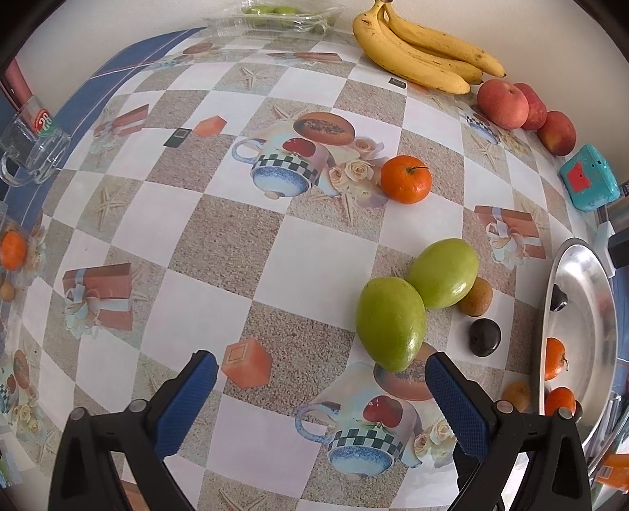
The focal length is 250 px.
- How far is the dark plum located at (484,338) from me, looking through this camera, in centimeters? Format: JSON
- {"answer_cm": 13}
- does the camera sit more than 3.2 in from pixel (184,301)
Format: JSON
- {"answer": true}
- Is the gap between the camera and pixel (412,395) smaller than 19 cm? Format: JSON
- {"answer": true}
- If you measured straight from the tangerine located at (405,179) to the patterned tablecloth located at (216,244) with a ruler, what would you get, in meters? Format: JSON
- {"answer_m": 0.13}
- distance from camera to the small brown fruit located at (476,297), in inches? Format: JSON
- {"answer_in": 5}
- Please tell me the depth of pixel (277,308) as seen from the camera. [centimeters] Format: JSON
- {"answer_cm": 15}
